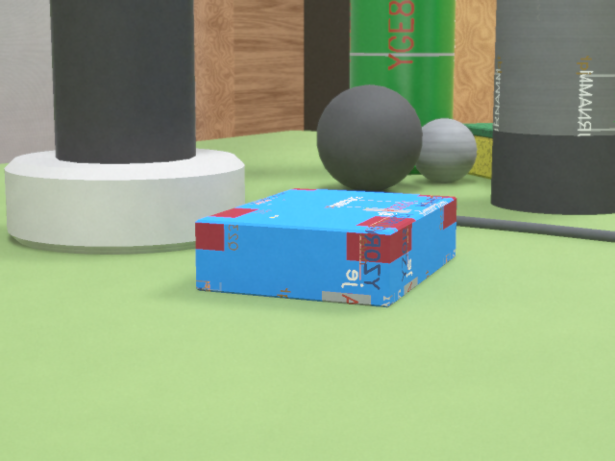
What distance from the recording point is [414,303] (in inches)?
14.24

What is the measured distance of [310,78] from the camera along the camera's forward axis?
171.93 inches

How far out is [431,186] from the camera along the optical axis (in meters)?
0.661

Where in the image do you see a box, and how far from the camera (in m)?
(327,246), 0.360 m

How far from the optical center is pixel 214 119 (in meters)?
3.086

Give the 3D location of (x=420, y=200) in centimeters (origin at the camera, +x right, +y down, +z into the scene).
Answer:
(4.4, -1.2, 42.4)

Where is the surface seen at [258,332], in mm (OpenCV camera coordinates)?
(-14, 30, 325)

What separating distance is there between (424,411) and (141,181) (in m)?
0.216

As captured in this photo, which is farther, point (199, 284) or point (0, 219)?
point (0, 219)

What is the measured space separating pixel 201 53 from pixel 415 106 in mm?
2437

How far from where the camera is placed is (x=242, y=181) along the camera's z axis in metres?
0.483

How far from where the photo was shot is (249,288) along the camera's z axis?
373 mm

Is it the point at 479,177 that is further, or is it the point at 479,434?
the point at 479,177

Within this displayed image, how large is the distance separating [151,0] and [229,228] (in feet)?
0.425

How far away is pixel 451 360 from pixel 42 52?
2.665 feet

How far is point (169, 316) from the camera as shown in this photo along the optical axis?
0.345m

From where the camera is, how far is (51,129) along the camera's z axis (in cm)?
104.7
